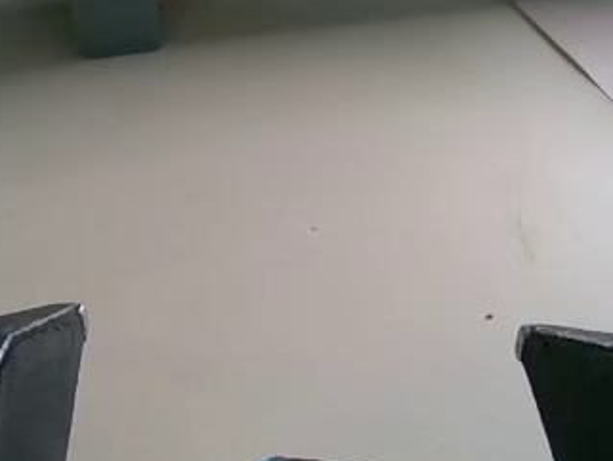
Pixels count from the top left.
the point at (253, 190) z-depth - 31.9 cm
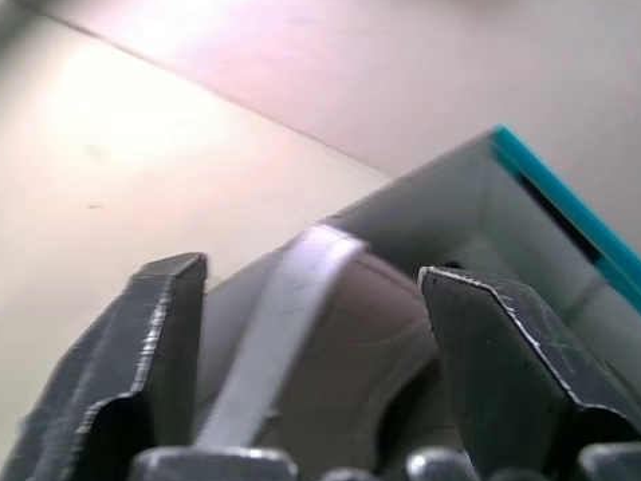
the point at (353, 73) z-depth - 36.4 cm
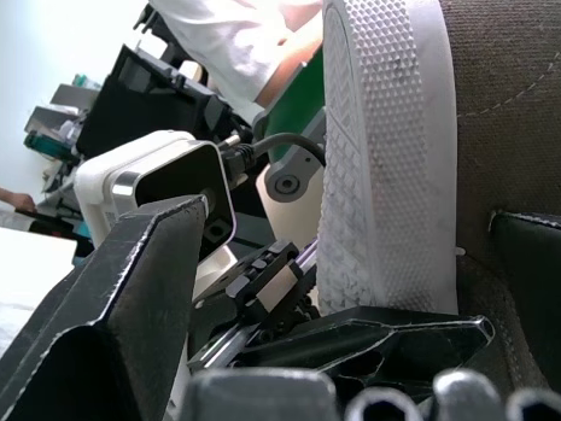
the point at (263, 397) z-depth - 4.8 cm
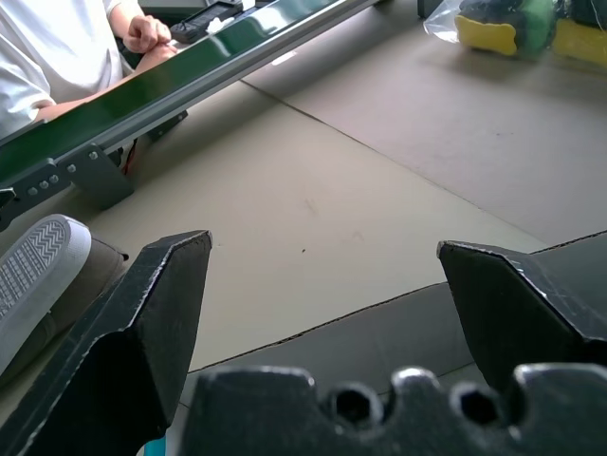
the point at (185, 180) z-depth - 39.4 cm
